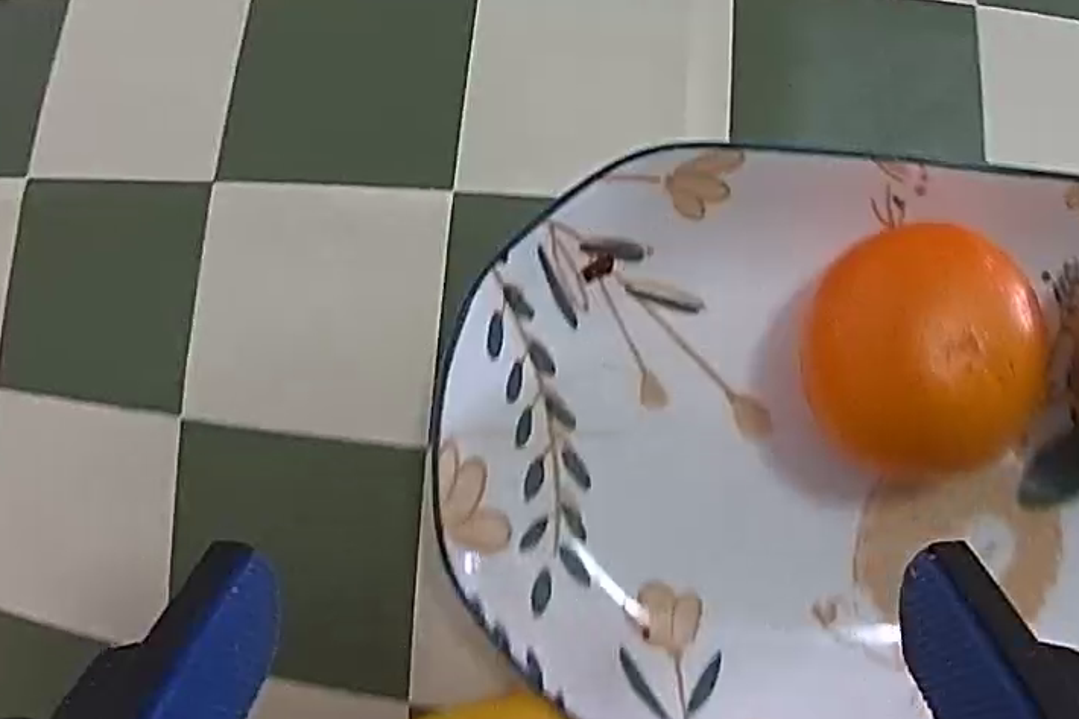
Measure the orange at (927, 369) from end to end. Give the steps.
Physical size ≈ 5.9 cm
Edges: (904, 226), (945, 472)
Size in pixels = √((945 - 904)² + (472 - 226)²) = 249 px
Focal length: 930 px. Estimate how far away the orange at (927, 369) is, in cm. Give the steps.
Distance from the camera = focal length · physical size / size in pixels = 930 · 5.9 / 249 = 22.0 cm
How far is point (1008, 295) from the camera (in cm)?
20.6
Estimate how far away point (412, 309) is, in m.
0.27
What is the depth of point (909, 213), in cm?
24.4
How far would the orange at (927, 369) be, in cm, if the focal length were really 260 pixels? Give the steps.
Distance from the camera = focal length · physical size / size in pixels = 260 · 5.9 / 249 = 6.2 cm
